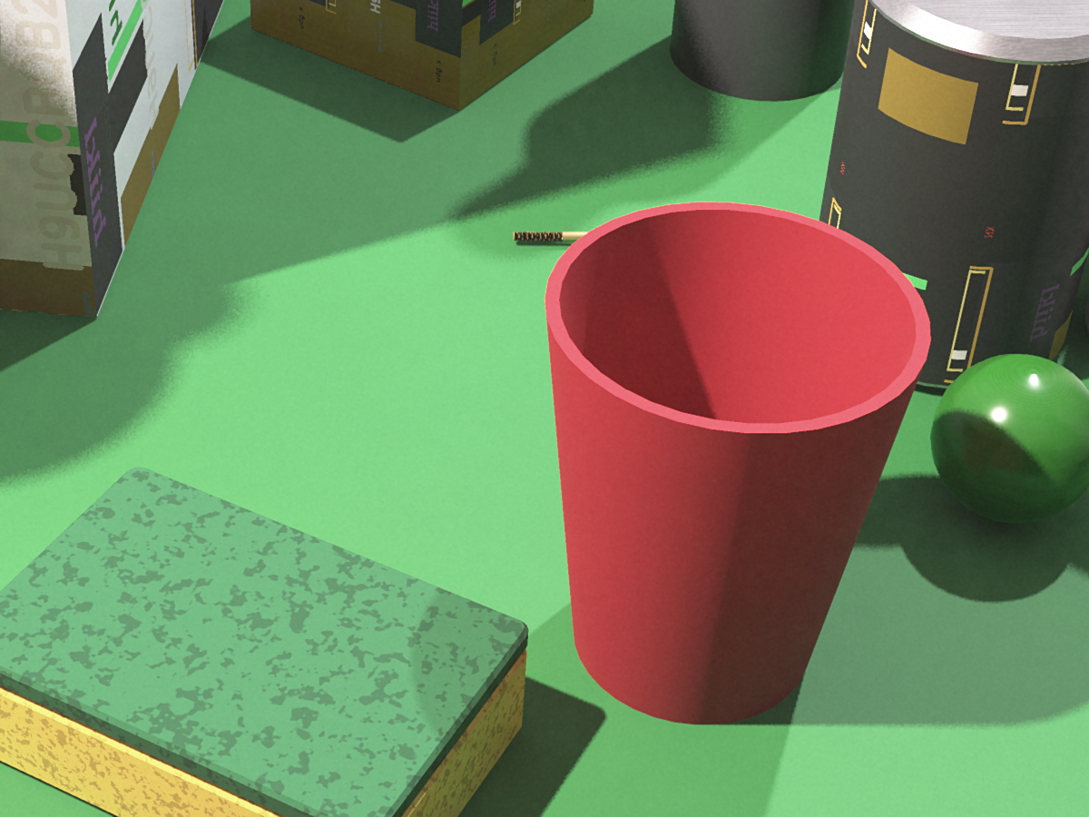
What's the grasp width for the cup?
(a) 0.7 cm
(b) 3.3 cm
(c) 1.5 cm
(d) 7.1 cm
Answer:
d
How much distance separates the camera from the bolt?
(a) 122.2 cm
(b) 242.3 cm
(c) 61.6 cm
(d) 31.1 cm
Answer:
c
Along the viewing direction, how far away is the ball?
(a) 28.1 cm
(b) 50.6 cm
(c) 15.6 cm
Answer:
b
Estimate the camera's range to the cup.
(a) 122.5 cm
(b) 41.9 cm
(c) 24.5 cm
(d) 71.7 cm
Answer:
b
